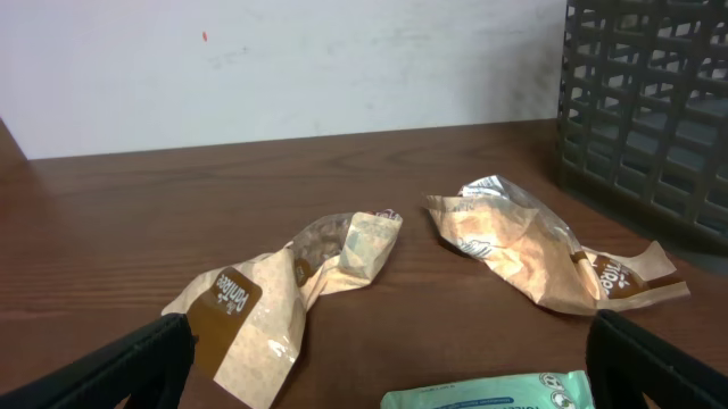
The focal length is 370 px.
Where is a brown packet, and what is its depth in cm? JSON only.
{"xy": [246, 301], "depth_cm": 26.1}
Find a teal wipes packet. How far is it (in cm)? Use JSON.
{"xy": [535, 391], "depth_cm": 20.1}
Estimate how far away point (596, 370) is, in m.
0.086
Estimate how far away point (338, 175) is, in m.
0.504
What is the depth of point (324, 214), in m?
0.431
